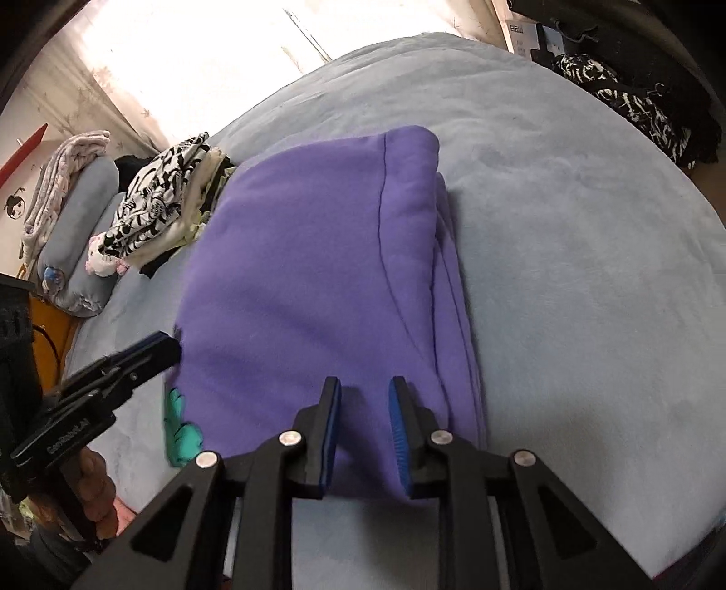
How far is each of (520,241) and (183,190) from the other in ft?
1.883

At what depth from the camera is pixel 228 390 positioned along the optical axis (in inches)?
5.01

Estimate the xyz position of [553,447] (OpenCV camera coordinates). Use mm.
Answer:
(103, 73, 112)

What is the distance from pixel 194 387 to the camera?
0.132 m

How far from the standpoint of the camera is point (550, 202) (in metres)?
0.187

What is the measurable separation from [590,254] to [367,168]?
6.96 inches

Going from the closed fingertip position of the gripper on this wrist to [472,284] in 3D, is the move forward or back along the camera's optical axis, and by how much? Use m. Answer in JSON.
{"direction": "forward", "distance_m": 0.053}

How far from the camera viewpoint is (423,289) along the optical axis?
138 millimetres

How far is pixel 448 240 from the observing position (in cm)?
17.1

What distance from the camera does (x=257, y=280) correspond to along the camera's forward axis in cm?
14.7

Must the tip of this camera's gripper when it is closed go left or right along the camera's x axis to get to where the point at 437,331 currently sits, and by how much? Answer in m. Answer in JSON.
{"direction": "right", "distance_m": 0.035}

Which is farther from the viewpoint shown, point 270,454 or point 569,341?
point 569,341

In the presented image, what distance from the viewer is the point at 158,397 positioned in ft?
0.906

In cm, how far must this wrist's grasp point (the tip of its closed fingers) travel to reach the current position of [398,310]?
4.1

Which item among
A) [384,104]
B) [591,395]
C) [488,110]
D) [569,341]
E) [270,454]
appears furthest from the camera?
[384,104]

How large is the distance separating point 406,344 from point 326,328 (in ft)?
0.129

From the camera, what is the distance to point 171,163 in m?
0.426

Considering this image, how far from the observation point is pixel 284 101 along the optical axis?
72.1cm

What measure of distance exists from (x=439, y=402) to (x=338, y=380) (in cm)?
4.4

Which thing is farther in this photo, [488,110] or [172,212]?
[172,212]

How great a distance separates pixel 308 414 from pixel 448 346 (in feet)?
0.240

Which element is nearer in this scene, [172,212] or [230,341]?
[230,341]

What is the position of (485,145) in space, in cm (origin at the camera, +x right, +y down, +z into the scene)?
(13.8, -19.0, 25.4)

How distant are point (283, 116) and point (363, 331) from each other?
0.753m

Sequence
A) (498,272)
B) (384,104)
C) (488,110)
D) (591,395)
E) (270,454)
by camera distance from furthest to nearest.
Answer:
(384,104)
(488,110)
(498,272)
(591,395)
(270,454)

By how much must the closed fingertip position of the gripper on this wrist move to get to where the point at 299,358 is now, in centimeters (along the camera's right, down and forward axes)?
(-3.2, -1.5, 0.1)

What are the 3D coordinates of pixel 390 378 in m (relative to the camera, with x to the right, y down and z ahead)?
(0.012, 0.029, 0.122)
